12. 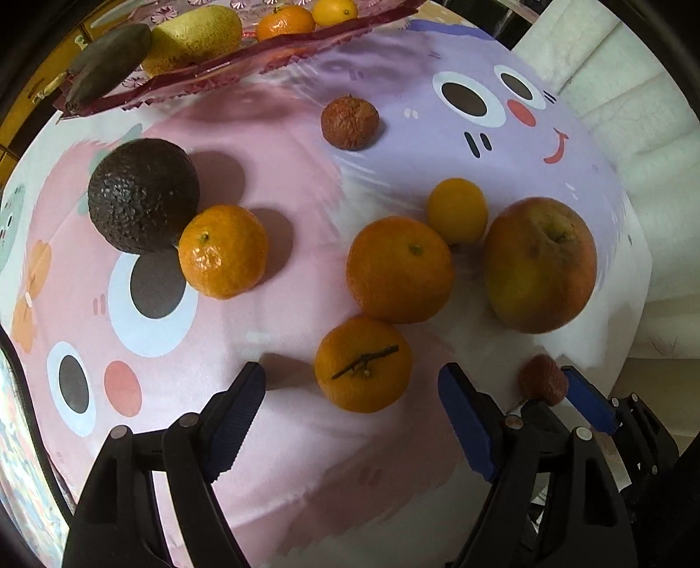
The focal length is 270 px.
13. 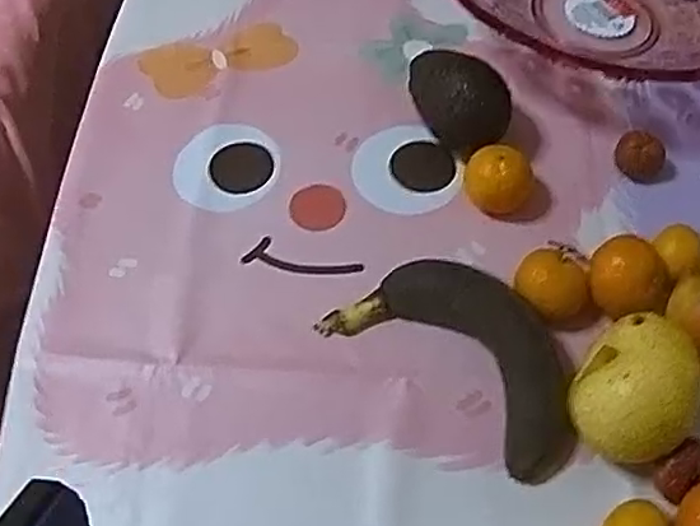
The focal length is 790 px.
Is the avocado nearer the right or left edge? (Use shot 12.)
Left
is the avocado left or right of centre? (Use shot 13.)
Right
